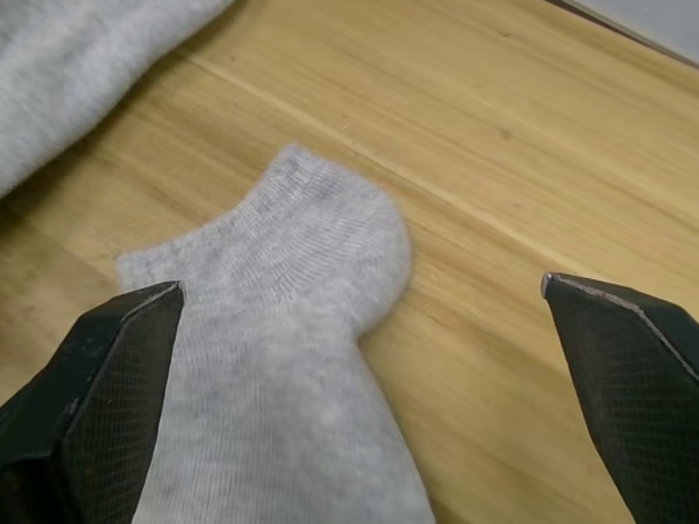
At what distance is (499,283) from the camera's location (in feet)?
0.656

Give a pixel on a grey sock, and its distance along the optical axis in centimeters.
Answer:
(281, 375), 17.1 centimeters

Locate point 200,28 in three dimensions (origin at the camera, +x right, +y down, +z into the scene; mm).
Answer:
(-68, -106, 227)

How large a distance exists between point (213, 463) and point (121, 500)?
0.086m

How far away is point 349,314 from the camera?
0.183 m

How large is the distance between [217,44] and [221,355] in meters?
0.144

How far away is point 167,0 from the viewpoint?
0.735ft

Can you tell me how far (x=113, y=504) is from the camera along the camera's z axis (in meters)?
0.070

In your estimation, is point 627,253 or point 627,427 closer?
point 627,427

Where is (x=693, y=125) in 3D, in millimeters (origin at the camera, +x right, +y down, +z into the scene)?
(153, -61, 235)

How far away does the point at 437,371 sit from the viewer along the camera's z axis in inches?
7.31

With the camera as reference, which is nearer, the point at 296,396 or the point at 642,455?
the point at 642,455

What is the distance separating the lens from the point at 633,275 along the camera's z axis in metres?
0.206

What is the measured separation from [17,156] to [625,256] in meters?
0.238

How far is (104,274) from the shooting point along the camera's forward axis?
19.2cm

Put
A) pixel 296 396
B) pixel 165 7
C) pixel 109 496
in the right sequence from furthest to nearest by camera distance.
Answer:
pixel 165 7 → pixel 296 396 → pixel 109 496

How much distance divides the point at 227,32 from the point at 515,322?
17.9 centimetres

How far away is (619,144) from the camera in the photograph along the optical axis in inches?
8.98
